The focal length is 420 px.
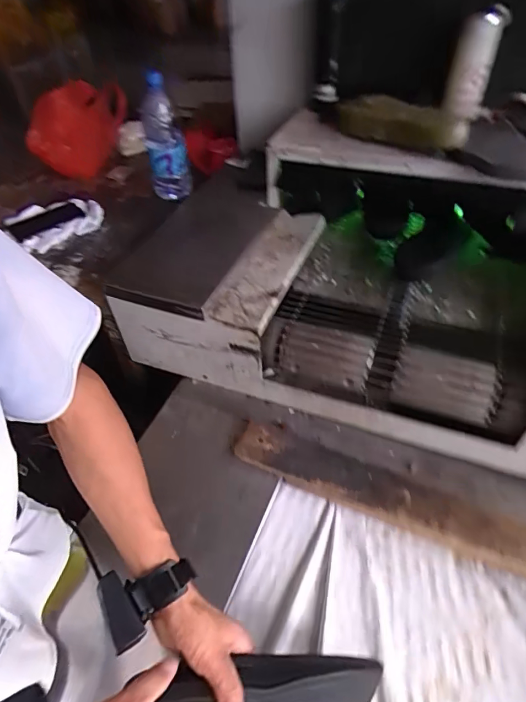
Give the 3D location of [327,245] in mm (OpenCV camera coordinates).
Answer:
(135, -222, 902)

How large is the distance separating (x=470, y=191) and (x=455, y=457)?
1.455ft

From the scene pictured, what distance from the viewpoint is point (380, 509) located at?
2.163 ft

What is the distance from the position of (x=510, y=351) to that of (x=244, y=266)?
0.462 meters

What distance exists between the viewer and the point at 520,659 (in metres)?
0.543

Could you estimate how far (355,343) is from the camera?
68.7cm

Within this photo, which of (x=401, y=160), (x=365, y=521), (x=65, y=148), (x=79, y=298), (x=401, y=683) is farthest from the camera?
(x=65, y=148)

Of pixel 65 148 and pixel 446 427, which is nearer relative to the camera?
pixel 446 427

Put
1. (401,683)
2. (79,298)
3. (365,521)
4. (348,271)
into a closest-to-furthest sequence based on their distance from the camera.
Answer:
(79,298)
(401,683)
(365,521)
(348,271)

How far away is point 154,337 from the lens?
763 millimetres

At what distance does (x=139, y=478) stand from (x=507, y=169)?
2.266ft

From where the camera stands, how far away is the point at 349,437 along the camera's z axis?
0.747m

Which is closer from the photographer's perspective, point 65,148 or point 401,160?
point 401,160

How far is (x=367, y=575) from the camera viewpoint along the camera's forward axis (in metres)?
0.610

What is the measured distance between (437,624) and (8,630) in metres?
0.526

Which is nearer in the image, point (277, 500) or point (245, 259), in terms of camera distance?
point (277, 500)

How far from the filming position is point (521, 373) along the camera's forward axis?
666 millimetres

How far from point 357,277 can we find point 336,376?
0.769ft

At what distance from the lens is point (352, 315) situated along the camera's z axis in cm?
75.9

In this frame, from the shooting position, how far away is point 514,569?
593 mm

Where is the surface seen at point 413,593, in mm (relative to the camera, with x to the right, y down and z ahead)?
(211, 340, 593)

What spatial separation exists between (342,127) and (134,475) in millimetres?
677

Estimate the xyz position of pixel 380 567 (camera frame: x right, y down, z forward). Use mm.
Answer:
(171, 317, 617)
